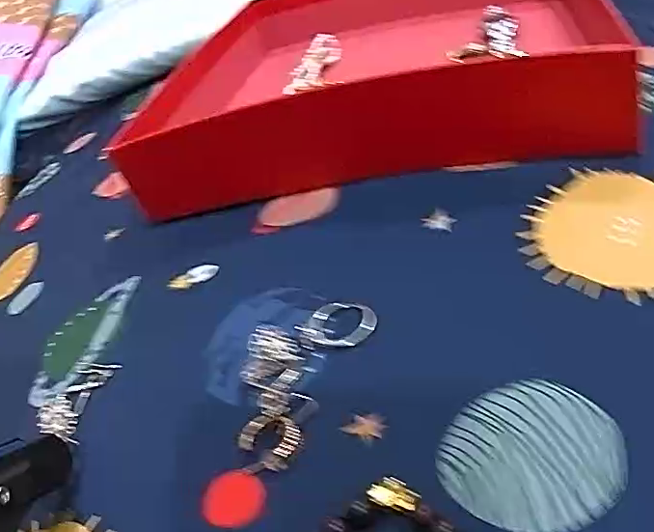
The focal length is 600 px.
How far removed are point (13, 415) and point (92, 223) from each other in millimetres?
141

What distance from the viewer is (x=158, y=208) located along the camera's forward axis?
11.72 inches

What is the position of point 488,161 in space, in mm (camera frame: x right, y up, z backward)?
(67, 47, -248)

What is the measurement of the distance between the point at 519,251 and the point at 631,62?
9.0 cm

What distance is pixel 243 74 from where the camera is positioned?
423mm

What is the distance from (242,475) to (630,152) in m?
0.198

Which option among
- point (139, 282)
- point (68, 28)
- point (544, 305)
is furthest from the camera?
point (68, 28)

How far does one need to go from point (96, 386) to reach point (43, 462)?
0.058m

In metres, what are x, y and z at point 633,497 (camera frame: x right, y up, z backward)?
(0.077, -0.054, -0.126)

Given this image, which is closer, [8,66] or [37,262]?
[37,262]

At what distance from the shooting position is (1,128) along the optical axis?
0.532 m

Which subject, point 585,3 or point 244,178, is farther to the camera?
point 585,3

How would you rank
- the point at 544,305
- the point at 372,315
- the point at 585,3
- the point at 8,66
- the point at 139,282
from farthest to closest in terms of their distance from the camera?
the point at 8,66 > the point at 585,3 > the point at 139,282 > the point at 372,315 > the point at 544,305

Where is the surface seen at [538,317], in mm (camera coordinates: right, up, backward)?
(66, -14, -180)

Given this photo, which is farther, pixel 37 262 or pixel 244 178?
pixel 37 262

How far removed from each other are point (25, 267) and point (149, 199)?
10.8 cm

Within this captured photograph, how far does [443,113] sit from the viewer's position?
0.236m

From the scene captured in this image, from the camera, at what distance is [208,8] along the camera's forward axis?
0.534 m

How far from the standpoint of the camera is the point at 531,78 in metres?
0.217

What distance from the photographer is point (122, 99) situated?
52.7cm

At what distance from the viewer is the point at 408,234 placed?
0.231 m

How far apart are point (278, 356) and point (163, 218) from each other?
0.133 meters

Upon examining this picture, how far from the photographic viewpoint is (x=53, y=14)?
2.433 feet
